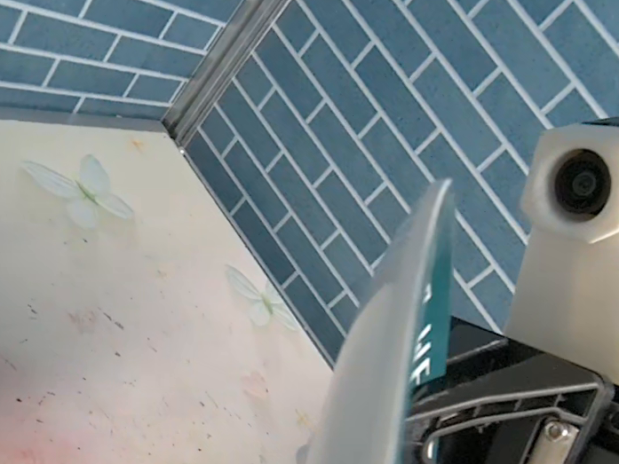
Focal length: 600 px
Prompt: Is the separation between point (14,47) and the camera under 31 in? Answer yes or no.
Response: yes

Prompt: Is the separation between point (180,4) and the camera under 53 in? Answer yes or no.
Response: yes

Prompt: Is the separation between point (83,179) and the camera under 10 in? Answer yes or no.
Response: no

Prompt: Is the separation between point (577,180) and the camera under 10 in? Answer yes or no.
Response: yes

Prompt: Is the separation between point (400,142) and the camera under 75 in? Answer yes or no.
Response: yes

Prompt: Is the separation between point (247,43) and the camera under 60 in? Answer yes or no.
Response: yes

